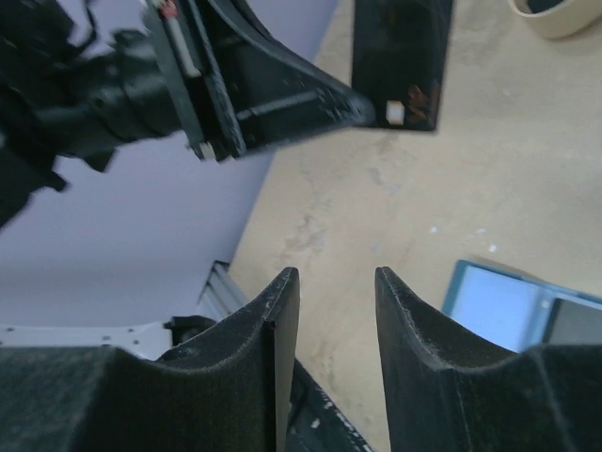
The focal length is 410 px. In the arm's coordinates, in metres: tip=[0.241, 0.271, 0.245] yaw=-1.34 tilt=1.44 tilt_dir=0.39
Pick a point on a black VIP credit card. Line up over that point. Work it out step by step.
Black VIP credit card: pixel (401, 35)
Spot straight below the gripper: (586, 352)
Offset right in the image: about 0.018 m, ignoring height (the point only appears left of the landing spot because of the viewpoint)
Offset up in the image: about 0.139 m
Image right, in the arm's axes = (cos(yaw), sin(yaw)) = (cos(-1.34), sin(-1.34)) = (0.229, -0.973)
Image up, in the arm's axes = (-sin(yaw), cos(yaw)) = (0.973, 0.229)
Move = offset right * image right + offset up * image up = 0.018 * (0.229, -0.973) + 0.139 * (0.973, 0.229) = (0.139, 0.014) m
Goal = tip + move = (0.241, 0.271) + (0.139, 0.014) = (0.380, 0.285) m
Distance to move = sqrt(0.139^2 + 0.014^2) = 0.140 m
Lined up before the move (within 0.02 m)? 0.140 >= 0.02, so no
